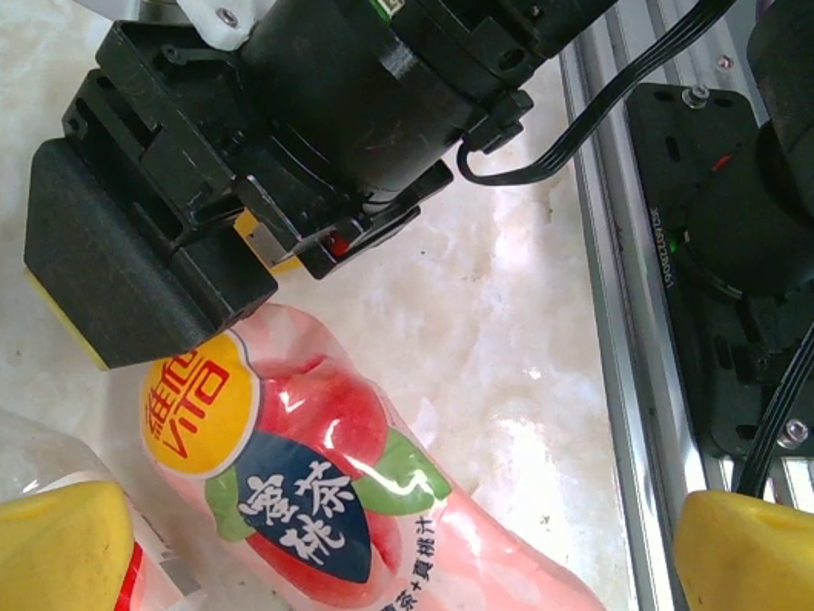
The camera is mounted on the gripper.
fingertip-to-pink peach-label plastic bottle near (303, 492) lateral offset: left: 0.027 metres
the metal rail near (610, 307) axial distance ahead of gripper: 0.177 metres
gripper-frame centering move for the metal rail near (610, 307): right: 0.094 metres, down: 0.054 metres
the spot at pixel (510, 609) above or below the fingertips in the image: below
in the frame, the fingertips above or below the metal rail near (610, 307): below
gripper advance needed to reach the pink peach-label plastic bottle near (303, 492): 0.053 metres
